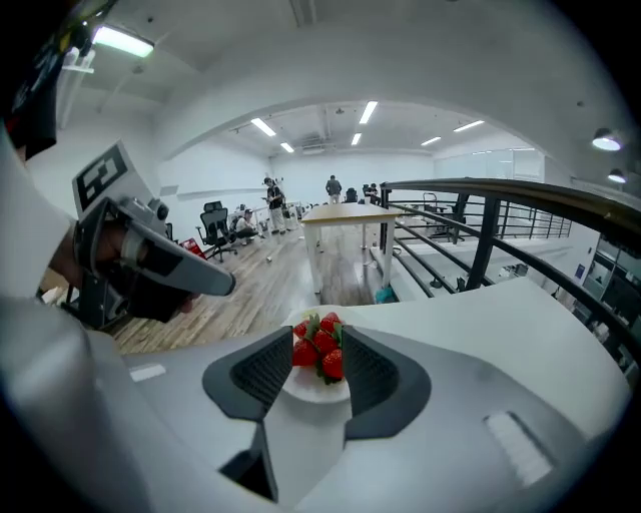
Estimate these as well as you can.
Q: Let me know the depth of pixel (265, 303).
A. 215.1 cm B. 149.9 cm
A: B
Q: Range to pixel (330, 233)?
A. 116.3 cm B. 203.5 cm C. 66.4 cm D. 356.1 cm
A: D
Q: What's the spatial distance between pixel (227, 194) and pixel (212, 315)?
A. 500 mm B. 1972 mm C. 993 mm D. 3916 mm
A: D
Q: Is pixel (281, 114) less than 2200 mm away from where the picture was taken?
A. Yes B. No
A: B
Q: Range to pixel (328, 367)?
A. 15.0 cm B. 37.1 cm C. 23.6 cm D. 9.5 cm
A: A
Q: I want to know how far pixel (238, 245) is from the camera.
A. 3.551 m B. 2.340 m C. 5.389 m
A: A
